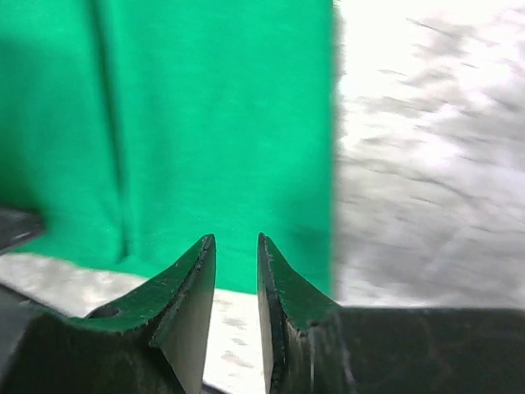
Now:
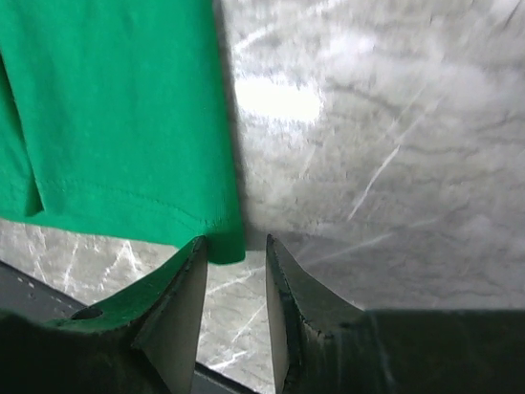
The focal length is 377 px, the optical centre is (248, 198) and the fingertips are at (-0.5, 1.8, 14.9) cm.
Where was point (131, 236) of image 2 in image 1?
[220, 286]
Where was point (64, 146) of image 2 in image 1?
[164, 204]
